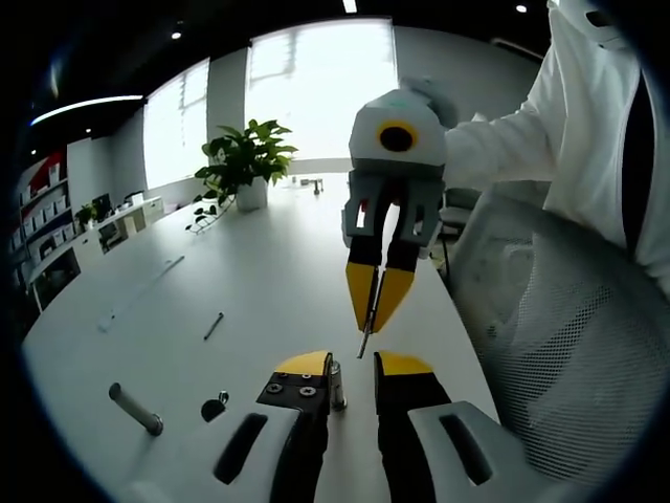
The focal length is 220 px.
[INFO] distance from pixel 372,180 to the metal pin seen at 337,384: 16.0 cm
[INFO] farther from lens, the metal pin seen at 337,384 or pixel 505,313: pixel 505,313
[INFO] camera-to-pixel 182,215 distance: 84.8 cm
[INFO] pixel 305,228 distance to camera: 57.3 cm
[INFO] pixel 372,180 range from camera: 17.5 cm
